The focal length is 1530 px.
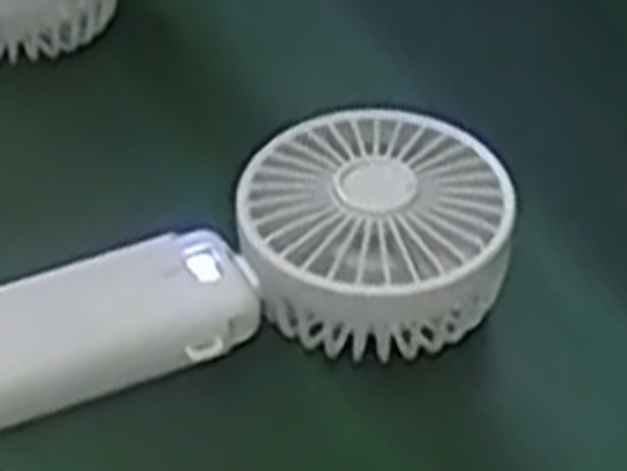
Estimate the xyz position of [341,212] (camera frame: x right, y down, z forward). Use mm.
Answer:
(9, -7, 489)

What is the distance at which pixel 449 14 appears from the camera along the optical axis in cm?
70.1

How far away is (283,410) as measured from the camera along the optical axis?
0.508 meters

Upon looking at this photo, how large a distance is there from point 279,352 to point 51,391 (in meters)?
0.077

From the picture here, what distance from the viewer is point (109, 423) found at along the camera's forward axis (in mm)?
484

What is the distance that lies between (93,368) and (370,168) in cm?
11.2

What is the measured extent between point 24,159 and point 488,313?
0.340 m

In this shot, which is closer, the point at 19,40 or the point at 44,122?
the point at 19,40

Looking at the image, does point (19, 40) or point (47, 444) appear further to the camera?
point (19, 40)

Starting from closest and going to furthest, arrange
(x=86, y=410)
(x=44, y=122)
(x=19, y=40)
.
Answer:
(x=86, y=410), (x=19, y=40), (x=44, y=122)

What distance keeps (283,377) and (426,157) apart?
0.086 metres

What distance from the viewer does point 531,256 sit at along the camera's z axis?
51.4 cm

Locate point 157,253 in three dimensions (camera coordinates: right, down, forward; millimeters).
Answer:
(-50, 6, 485)

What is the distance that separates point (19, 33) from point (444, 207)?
0.214m

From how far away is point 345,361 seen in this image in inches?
19.80

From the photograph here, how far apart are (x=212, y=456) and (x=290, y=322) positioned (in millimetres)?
53

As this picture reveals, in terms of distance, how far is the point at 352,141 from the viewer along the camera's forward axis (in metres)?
0.525

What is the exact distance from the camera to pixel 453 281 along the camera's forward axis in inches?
18.79

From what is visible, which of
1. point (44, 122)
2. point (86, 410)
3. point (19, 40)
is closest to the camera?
point (86, 410)

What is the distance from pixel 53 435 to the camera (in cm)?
48.0

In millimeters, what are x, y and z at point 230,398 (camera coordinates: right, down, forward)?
(-27, 53, 498)

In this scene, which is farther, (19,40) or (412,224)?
(19,40)

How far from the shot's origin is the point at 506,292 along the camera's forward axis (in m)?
0.510
